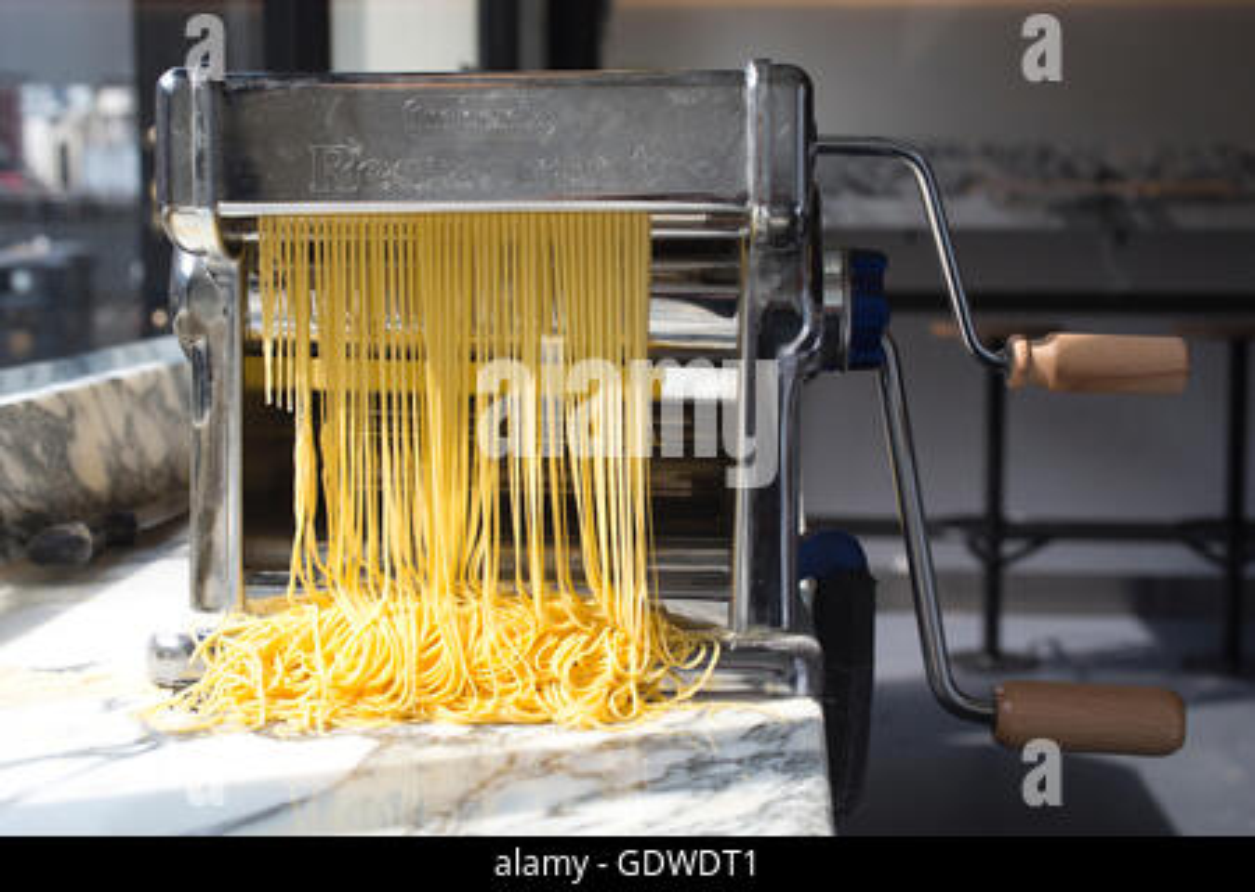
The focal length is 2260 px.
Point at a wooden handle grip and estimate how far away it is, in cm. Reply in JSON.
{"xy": [1091, 717], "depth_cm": 106.2}
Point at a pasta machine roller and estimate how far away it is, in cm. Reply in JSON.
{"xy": [704, 321], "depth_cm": 108.8}
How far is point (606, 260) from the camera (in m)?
1.071
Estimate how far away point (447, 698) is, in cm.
105.8
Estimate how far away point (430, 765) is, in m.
0.999
